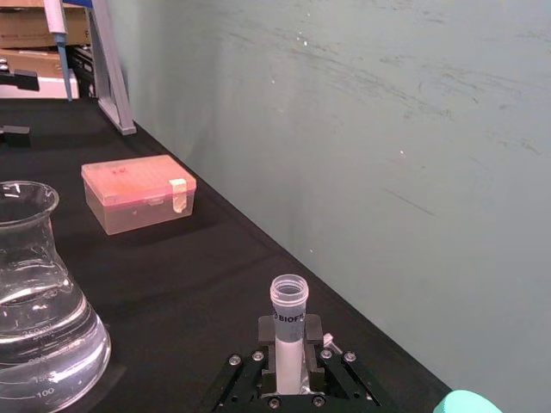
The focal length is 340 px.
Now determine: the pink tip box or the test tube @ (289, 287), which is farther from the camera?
The pink tip box lies farther out.
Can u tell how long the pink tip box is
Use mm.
around 135 mm
